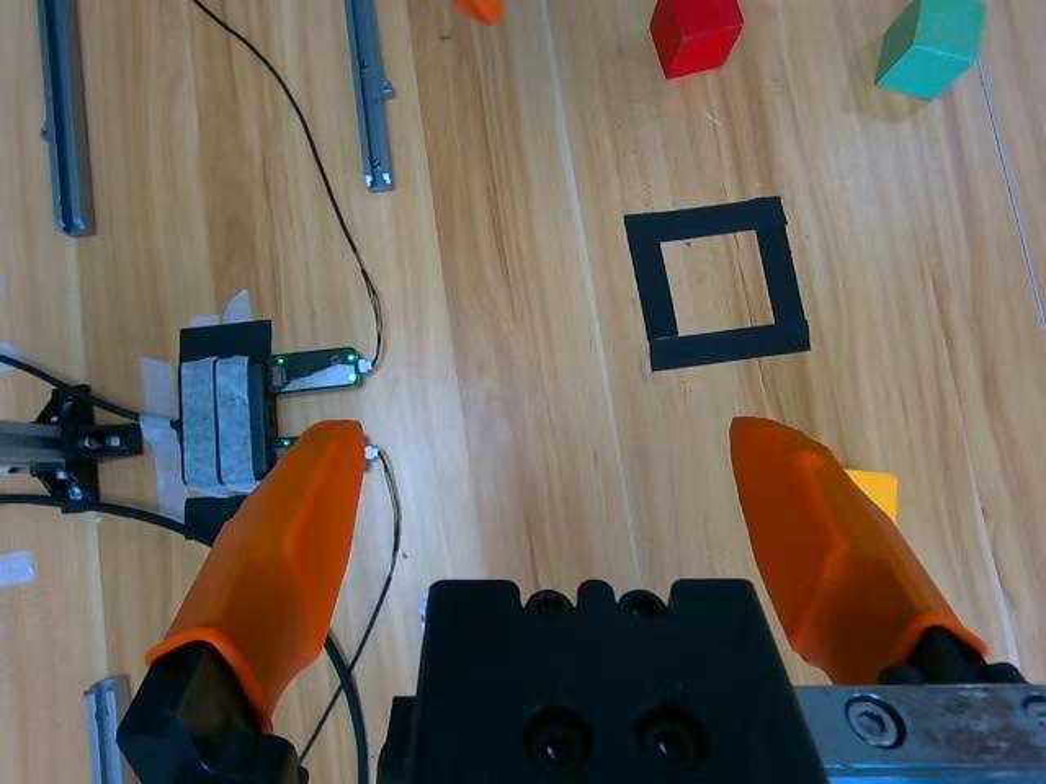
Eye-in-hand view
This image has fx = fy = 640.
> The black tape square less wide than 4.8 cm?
no
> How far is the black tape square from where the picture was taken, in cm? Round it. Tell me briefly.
Estimated at 41 cm.
